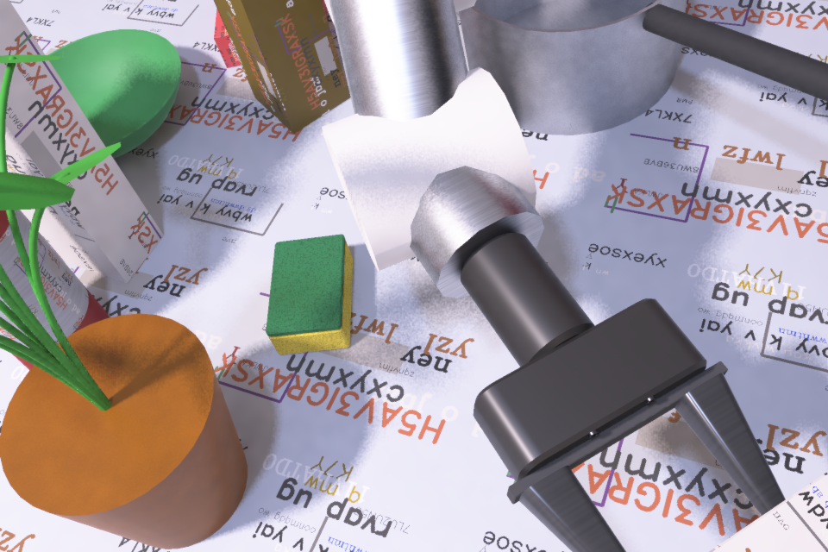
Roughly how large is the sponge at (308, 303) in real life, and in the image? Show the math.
Physical span ~ 9.3 cm
Endpoints: (307, 351), (311, 238)
Span in pixels = sqrt((311 - 307)**2 + (351 - 238)**2) = 113 px
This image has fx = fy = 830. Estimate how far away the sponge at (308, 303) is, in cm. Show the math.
Depth = focal length * physical span / span in pixels = 830 * 9.3 / 113 = 68.3 cm
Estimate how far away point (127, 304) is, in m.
0.711
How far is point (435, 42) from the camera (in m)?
0.456
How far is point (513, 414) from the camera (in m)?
0.395
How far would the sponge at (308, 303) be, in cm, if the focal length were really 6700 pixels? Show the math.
Depth = focal length * physical span / span in pixels = 6700 * 9.3 / 113 = 551.4 cm
